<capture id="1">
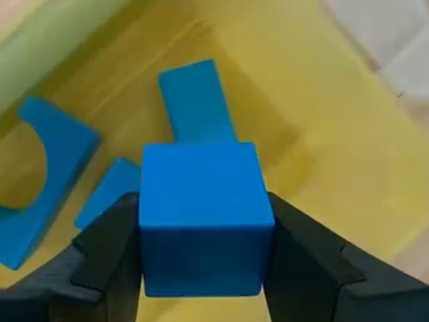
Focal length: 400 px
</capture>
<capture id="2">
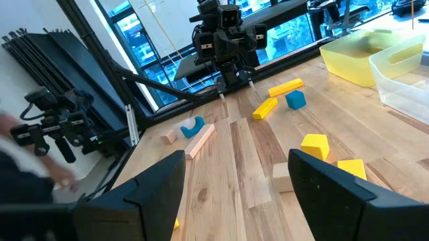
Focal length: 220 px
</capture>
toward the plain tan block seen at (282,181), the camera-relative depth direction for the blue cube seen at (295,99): closer
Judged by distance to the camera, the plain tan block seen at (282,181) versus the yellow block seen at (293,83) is closer.
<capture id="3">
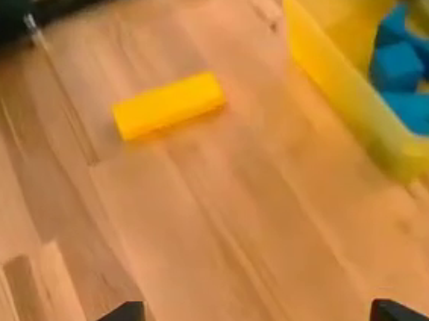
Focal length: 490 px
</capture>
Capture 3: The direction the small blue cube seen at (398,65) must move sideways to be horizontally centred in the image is left.
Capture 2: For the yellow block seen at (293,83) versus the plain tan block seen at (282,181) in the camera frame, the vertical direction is up.
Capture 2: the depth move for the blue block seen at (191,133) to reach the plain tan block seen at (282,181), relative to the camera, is closer
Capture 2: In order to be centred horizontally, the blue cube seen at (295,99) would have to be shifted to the left.
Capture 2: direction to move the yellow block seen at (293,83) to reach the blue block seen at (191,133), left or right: left
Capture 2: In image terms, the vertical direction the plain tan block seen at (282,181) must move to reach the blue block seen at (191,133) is up.
